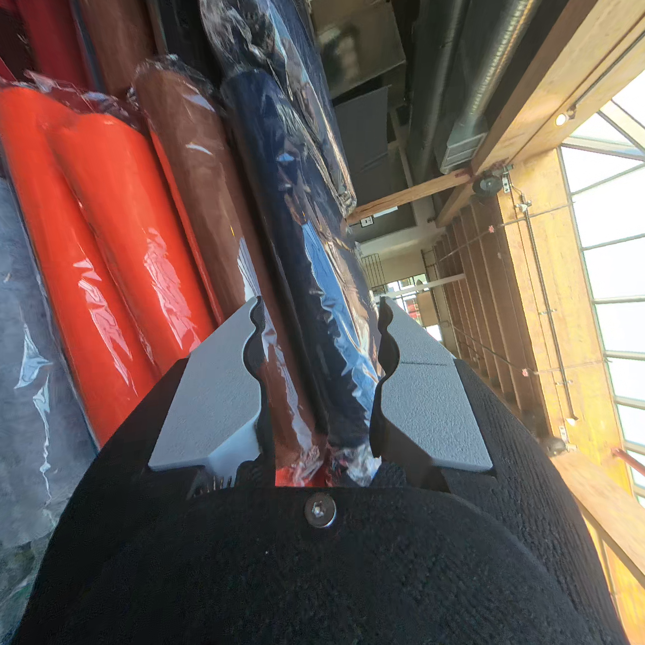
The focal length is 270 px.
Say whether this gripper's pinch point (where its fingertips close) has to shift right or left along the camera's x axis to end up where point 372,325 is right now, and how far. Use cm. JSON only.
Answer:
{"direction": "right", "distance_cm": 4.5}

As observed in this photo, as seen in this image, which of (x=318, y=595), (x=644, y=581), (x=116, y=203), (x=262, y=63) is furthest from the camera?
(x=644, y=581)

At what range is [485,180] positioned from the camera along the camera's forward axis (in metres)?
4.136

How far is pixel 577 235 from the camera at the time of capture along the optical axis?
162.74 inches

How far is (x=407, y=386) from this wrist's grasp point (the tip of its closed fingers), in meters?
0.083

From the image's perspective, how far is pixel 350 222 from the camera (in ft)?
16.352

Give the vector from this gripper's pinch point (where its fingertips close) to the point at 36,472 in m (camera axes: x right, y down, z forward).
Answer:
(-0.197, 0.116, 0.033)

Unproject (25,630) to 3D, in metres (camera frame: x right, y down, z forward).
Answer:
(-0.045, 0.046, 0.041)

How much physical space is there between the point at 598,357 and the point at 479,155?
362.1 centimetres

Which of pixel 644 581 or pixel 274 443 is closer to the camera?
pixel 274 443

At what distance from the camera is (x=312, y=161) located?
0.228m

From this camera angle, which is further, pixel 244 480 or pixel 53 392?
pixel 53 392

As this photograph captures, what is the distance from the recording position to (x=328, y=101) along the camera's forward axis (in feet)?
1.025

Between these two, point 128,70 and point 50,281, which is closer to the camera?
point 50,281

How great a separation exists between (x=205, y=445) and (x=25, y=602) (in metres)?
0.302

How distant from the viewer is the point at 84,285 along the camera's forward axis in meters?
0.165

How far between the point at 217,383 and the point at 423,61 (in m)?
5.964

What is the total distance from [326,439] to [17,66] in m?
0.386

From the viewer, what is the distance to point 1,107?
163 mm

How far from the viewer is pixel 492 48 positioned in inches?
94.11

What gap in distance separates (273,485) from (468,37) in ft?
13.633

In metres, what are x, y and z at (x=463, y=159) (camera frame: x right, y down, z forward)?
(2.072, -2.403, 3.988)

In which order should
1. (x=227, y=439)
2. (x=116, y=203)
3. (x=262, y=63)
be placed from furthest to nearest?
(x=262, y=63) > (x=116, y=203) > (x=227, y=439)

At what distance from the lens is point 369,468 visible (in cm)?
18.1

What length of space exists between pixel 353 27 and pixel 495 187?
2.843 meters

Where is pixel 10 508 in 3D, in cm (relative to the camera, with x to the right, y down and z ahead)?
(-22.7, 13.5, 19.7)

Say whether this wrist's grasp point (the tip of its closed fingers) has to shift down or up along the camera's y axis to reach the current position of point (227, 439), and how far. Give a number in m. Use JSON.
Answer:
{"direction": "down", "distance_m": 0.042}
